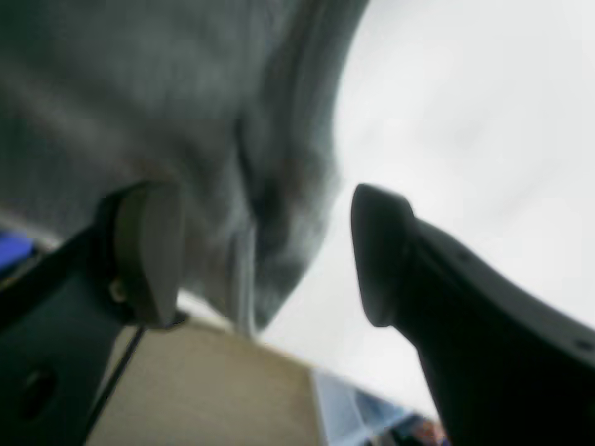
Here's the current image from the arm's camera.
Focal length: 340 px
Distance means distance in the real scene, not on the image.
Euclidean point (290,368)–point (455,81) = 1013 millimetres
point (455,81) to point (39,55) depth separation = 39 millimetres
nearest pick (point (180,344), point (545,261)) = point (545,261)
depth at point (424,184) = 175 millimetres
